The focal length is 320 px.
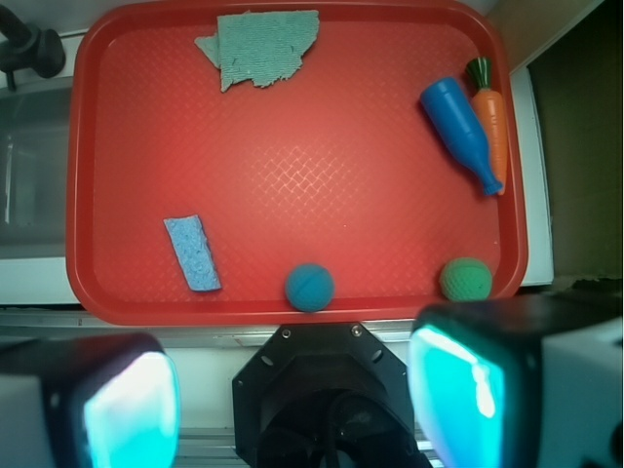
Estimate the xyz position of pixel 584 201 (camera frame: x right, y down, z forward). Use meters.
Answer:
(0.248, -0.032, 0.255)

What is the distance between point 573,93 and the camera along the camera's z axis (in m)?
0.25

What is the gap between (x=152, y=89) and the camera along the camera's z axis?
284mm

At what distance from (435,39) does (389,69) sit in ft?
0.20

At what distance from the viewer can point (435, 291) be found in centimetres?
28.4

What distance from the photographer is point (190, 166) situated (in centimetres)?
28.1

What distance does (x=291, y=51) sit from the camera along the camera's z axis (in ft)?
0.93

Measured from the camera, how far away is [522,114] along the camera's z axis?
0.30m

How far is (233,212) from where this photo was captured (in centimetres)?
28.0

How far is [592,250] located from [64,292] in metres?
0.46

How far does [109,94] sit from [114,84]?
10 millimetres

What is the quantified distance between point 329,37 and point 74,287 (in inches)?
12.48

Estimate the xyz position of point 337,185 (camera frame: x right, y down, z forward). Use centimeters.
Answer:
(3.7, -4.7, 28.6)

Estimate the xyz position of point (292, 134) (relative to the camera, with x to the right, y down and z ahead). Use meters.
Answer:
(-0.004, -0.094, 0.287)

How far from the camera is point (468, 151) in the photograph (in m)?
0.27

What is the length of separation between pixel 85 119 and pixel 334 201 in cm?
23.4

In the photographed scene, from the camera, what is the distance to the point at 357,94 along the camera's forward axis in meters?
0.29

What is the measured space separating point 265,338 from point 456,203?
0.21 m
